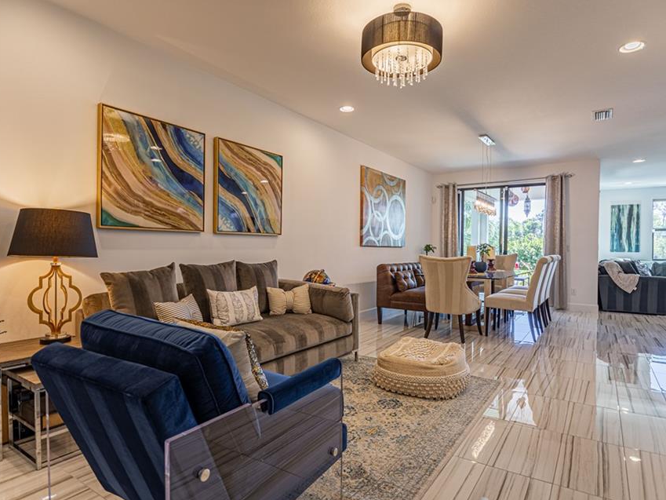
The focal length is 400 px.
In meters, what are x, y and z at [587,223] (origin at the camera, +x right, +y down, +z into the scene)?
(4.55, -0.47, 7.00)

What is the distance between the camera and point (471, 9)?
2.62 m

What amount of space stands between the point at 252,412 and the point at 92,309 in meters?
1.84

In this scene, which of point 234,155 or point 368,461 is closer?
point 368,461

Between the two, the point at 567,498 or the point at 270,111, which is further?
the point at 270,111

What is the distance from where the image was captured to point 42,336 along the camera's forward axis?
2.62 m

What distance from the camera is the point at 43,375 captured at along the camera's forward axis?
4.52 ft

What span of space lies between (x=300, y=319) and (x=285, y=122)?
2.37m

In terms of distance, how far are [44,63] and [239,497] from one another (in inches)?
115

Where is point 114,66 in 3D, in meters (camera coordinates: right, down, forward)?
(-1.64, -1.37, 3.01)

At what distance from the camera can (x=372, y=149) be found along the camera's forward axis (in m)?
6.29

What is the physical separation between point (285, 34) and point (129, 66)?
1245mm

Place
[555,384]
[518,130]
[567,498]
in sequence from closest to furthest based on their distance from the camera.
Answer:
[567,498] → [555,384] → [518,130]

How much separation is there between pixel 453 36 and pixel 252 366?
2.78 meters

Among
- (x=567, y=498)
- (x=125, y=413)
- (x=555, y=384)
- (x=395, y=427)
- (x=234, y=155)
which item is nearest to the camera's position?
(x=125, y=413)

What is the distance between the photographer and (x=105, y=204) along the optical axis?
293cm

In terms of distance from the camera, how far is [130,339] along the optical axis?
4.19 ft

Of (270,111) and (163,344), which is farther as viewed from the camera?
(270,111)

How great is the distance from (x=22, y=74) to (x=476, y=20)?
2.99 meters

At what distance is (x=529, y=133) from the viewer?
5.41 metres

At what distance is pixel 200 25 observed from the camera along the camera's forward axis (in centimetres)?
289

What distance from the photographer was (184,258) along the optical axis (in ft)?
11.6

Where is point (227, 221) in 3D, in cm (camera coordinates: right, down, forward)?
(-102, -27, 386)
